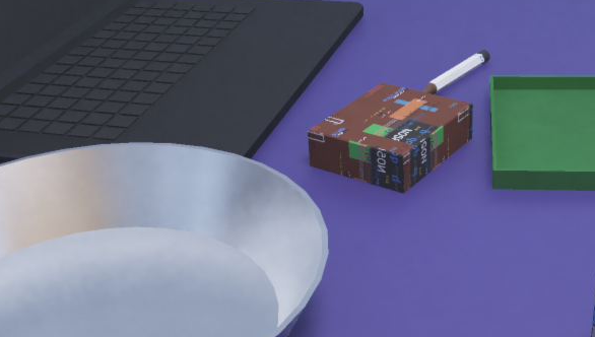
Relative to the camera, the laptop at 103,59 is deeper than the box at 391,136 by 0.182 m.
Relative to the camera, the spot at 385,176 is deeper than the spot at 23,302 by 0.083 m.
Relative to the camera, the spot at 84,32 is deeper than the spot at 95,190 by 0.272 m.
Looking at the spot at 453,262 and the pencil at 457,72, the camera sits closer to the spot at 453,262.
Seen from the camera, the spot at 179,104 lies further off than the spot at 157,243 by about 0.148 m.
